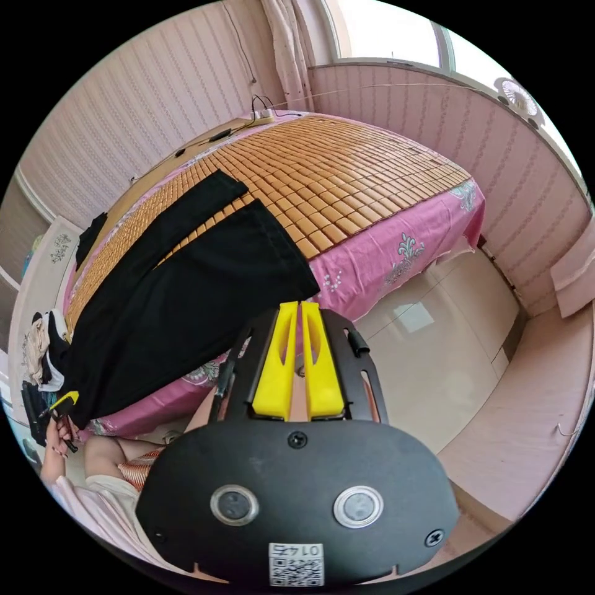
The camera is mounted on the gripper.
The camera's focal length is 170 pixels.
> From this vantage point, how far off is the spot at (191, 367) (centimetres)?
Somewhere near 22.1 cm.
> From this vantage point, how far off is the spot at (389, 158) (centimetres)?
Somewhere near 30.3 cm.
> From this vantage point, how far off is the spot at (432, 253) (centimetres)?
Somewhere near 30.8 cm.
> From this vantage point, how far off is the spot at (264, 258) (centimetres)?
Somewhere near 24.2 cm.
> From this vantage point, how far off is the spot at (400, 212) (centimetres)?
Somewhere near 23.4 cm.
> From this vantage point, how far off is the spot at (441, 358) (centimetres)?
Somewhere near 55.6 cm.
